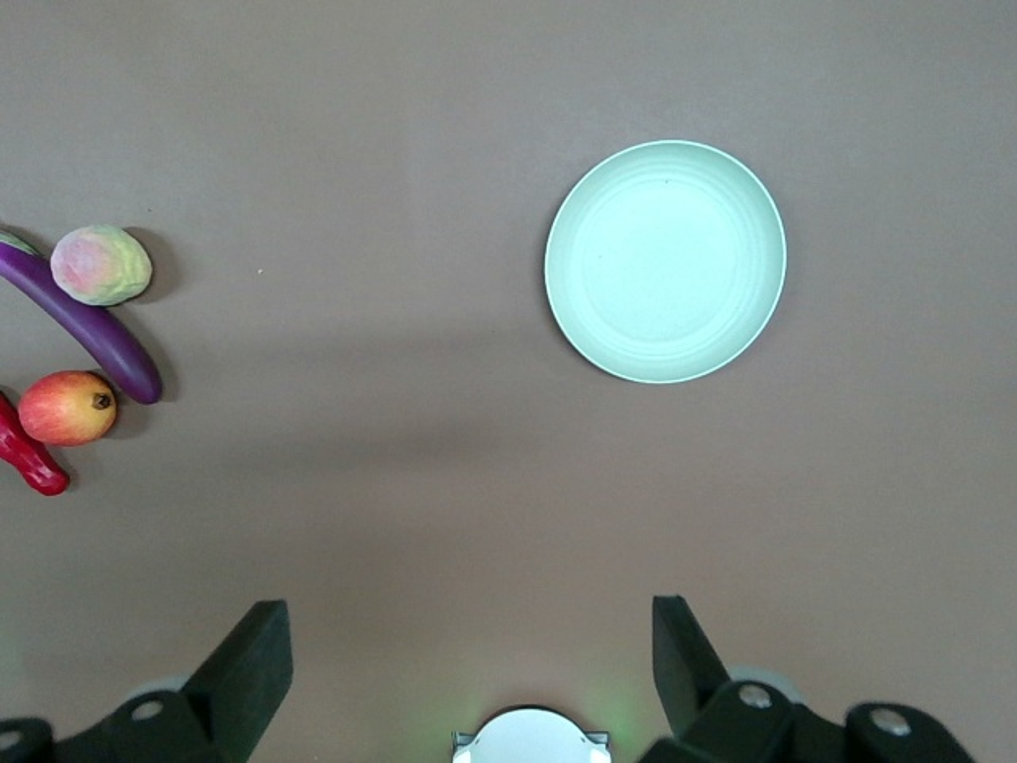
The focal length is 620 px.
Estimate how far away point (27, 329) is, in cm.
64.3
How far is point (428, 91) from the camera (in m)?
0.573
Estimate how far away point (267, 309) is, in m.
0.628
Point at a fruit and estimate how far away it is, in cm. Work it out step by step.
Location: (100, 263)
Endpoints: (88, 228), (113, 305)
Size in pixels = sqrt((113 - 88)^2 + (305 - 228)^2) = 81 px
Physical size: about 7.3 cm
Depth = focal length * physical size / size in pixels = 620 * 7.3 / 81 = 55.9 cm
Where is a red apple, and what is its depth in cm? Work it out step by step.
Location: (69, 409)
Endpoints: (66, 371), (66, 445)
Size in pixels = 445 - 371 = 74 px
Physical size: about 7.5 cm
Depth = focal length * physical size / size in pixels = 620 * 7.5 / 74 = 62.8 cm
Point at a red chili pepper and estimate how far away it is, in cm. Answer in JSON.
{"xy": [26, 453], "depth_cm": 64.2}
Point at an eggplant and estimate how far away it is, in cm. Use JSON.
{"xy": [115, 348], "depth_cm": 60.8}
